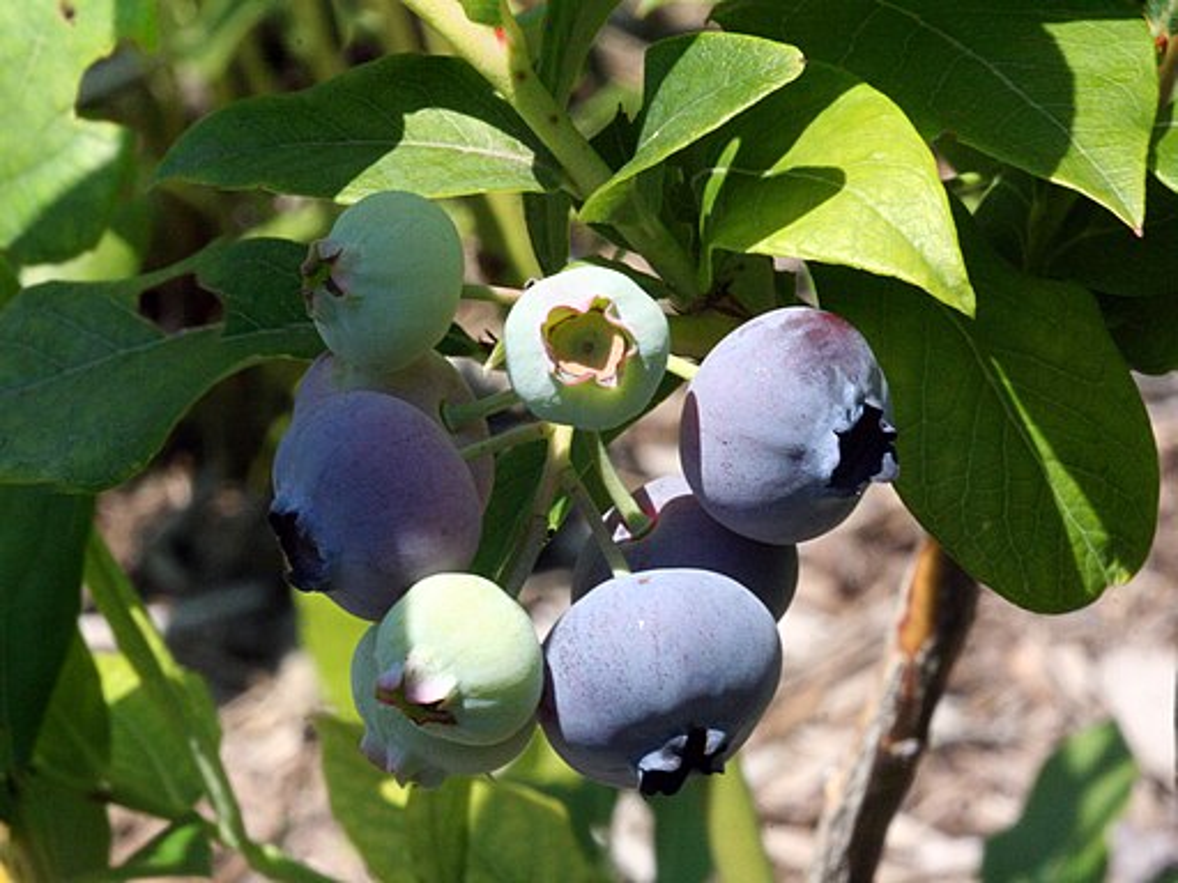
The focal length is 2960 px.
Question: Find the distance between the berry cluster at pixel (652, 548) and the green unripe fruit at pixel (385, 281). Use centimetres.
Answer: 2.6cm

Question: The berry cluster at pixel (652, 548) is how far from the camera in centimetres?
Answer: 19.9cm

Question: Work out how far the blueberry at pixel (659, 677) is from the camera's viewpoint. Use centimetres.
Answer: 18.6cm

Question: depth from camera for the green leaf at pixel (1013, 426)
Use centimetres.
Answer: 21.4cm

